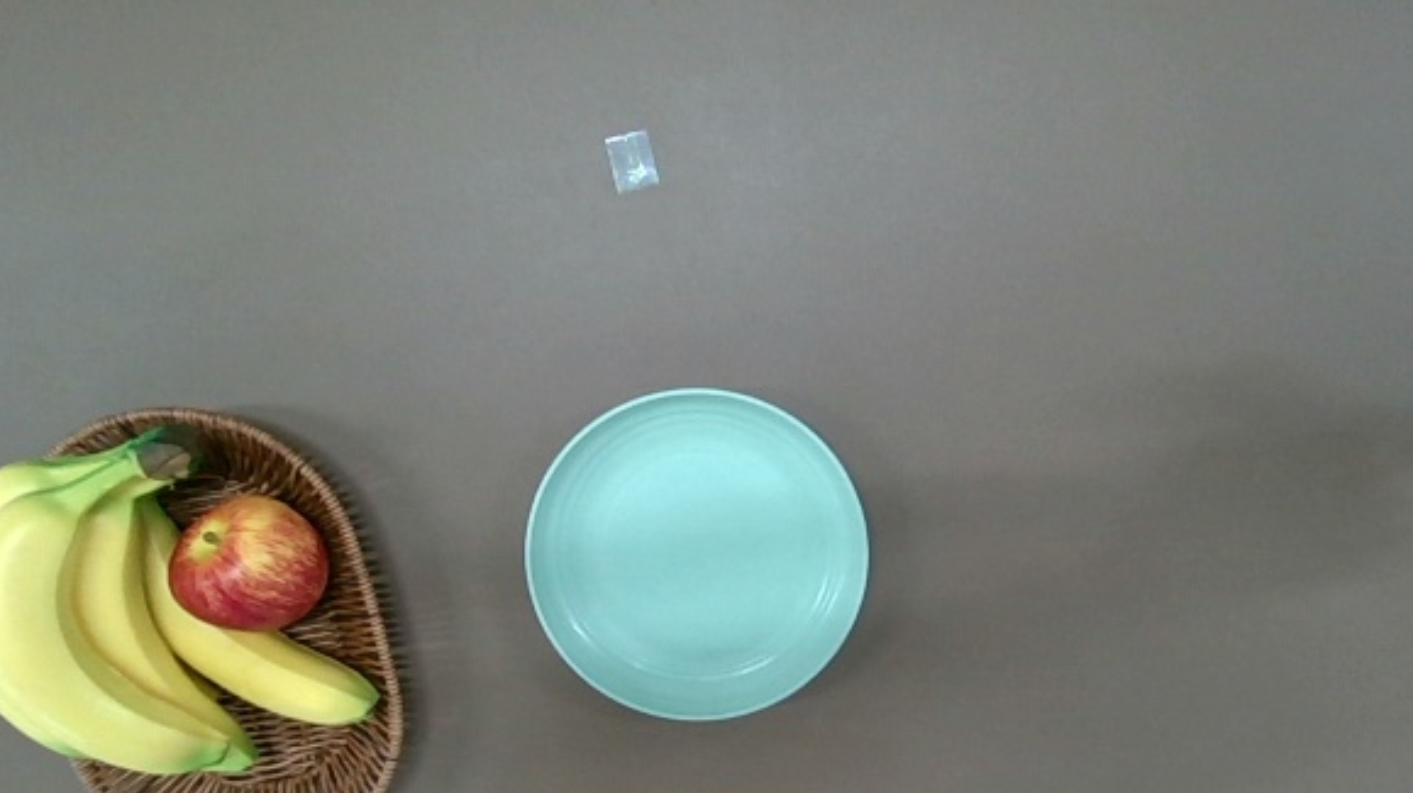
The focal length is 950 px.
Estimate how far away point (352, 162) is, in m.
0.526
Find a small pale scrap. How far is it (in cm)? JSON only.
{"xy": [635, 172], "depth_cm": 52.8}
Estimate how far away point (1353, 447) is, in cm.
56.2
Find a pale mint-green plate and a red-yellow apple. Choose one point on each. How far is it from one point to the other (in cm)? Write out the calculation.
Pale mint-green plate: at (694, 550), depth ≈ 56.9 cm
Red-yellow apple: at (250, 564), depth ≈ 49.6 cm
Offset in the image plane ≈ 23.1 cm
Depth offset = 56.9 - 49.6 = 7.3 cm
Total distance = sqrt(offset in the image plane^2 + depth offset^2) = sqrt(23.1^2 + 7.3^2) = 24.2 cm
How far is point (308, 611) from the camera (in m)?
0.566
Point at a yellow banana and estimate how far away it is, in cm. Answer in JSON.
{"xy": [272, 672], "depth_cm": 53.1}
